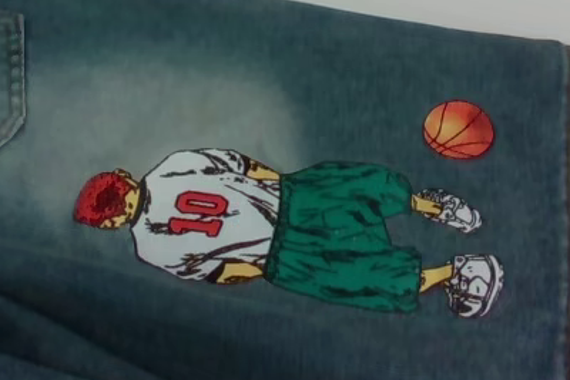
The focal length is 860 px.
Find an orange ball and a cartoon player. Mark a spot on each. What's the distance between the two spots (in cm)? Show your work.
Orange ball: at (459, 131), depth ~ 34.8 cm
Cartoon player: at (218, 218), depth ~ 34.0 cm
Difference across the image ~ 10.2 cm
Depth difference = 34.8 - 34.0 = 0.8 cm
Straight-line distance = sqrt(difference across the image**2 + depth difference**2) = sqrt(10.2**2 + 0.8**2) = 10.2 cm
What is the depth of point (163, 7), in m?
0.409
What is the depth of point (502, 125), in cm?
34.6
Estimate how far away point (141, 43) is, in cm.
39.9
